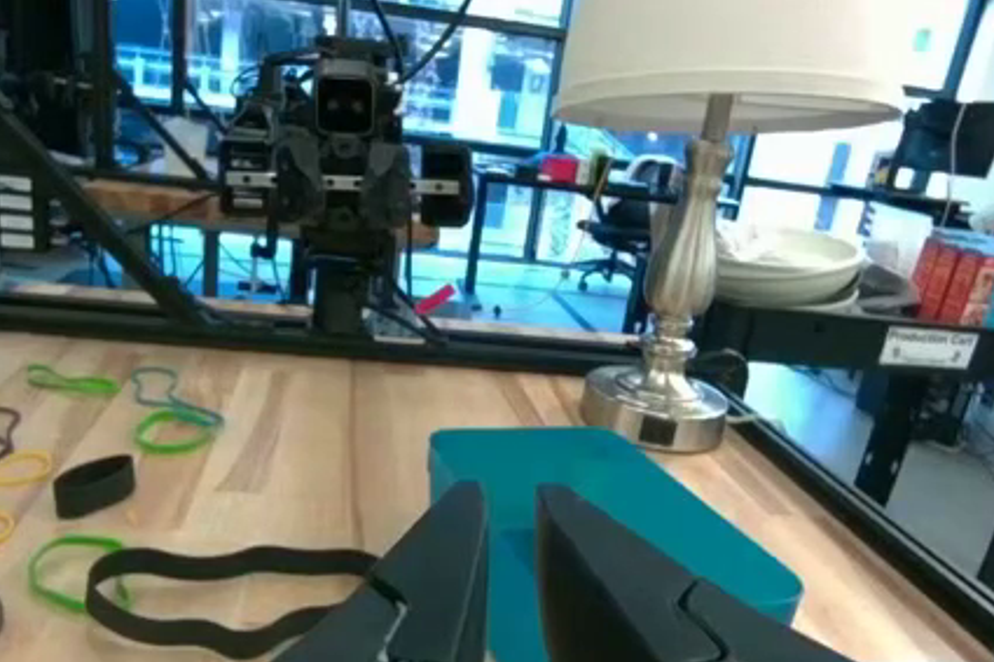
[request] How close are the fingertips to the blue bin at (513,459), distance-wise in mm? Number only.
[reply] 357
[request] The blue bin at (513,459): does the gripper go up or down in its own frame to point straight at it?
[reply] down
